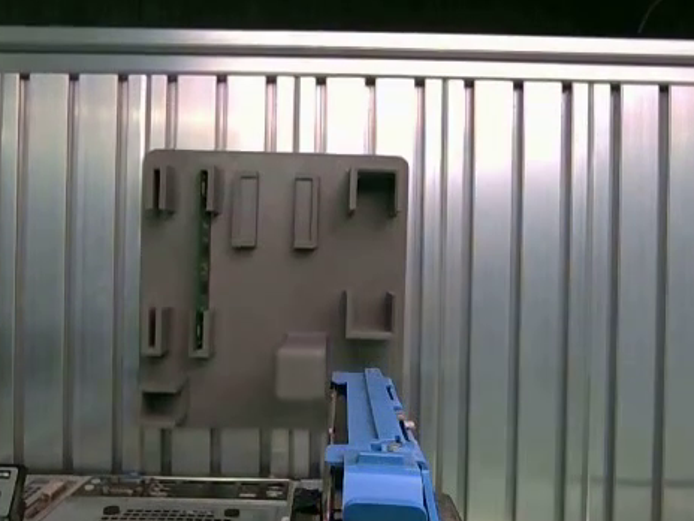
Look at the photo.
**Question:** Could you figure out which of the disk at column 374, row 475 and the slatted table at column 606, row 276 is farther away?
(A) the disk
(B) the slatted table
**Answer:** (B) the slatted table

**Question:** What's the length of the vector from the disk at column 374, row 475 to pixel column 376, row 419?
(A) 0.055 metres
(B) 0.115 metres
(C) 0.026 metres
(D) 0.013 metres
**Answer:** (A) 0.055 metres

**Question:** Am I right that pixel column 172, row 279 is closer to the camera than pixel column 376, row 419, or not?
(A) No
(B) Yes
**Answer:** (A) No

